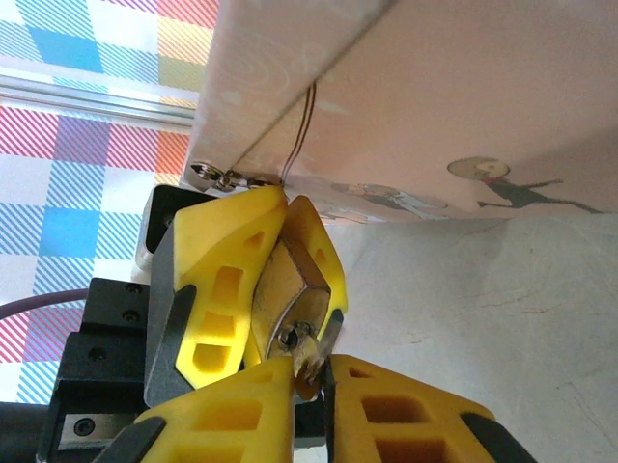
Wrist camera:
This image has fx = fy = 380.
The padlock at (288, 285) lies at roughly 96 millimetres from the camera.
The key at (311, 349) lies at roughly 95 millimetres from the camera.
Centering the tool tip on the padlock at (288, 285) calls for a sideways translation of 6 millimetres left.
